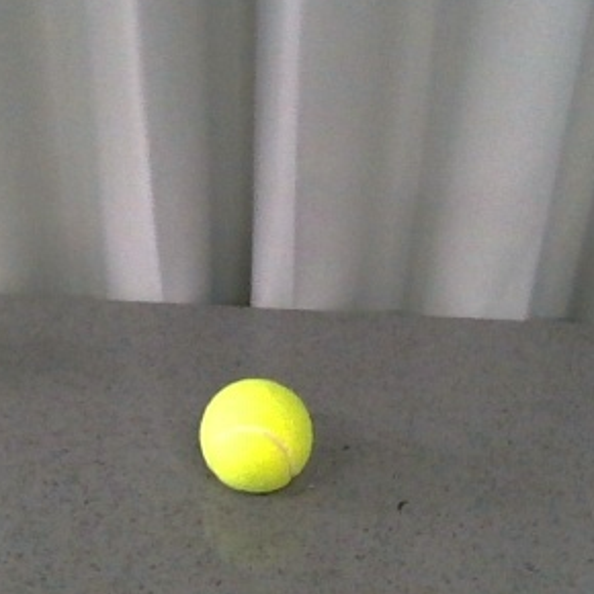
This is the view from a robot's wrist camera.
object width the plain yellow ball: 6.8 centimeters.
